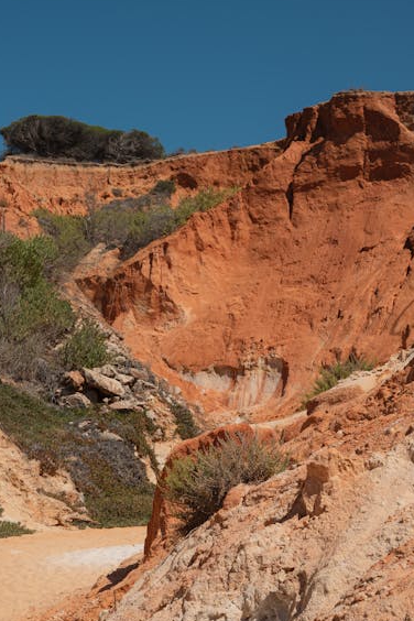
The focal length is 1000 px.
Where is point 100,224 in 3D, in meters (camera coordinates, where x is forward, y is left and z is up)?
(39.99, 4.22, 3.43)

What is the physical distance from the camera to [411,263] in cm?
2606

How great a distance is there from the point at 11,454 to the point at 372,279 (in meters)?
12.3

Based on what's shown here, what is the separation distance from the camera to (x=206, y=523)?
7.23 metres

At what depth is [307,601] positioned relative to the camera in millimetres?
4826

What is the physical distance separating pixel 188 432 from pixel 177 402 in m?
1.30

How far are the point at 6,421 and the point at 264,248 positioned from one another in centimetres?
1319

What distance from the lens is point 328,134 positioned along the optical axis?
1209 inches

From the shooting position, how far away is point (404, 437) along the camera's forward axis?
18.8ft

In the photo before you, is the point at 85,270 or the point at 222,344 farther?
the point at 85,270

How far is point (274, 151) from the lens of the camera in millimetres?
41784

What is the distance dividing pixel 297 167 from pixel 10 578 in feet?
68.6

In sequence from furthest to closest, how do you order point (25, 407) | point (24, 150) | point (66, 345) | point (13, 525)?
point (24, 150)
point (66, 345)
point (25, 407)
point (13, 525)

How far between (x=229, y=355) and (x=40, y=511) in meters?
11.7

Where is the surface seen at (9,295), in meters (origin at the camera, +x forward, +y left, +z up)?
(24.48, 4.81, 0.36)

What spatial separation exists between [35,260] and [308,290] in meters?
7.67

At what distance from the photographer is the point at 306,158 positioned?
30663mm

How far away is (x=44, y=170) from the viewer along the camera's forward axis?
1871 inches

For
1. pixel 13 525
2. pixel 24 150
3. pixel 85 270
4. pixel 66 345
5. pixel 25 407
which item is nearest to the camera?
pixel 13 525

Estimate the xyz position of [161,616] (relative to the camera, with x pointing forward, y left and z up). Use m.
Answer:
(5.67, 0.26, -1.74)

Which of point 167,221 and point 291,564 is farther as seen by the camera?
point 167,221

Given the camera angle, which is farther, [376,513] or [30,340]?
[30,340]

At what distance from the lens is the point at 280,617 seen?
5.17m
